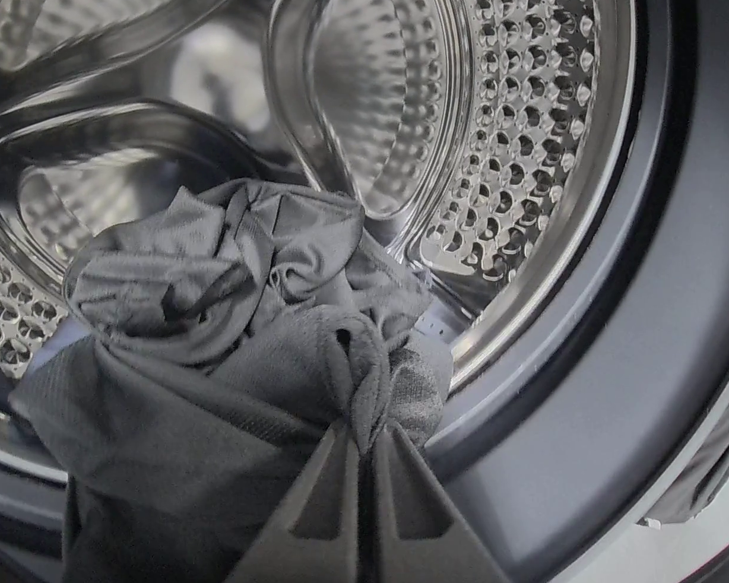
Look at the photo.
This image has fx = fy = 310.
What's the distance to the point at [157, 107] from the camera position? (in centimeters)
17.6 cm.
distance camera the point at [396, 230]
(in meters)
0.339 m.
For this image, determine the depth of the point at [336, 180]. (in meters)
0.275 m.
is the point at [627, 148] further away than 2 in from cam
Yes.
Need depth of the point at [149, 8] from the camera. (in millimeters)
135 mm.
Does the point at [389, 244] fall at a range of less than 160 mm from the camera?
No.
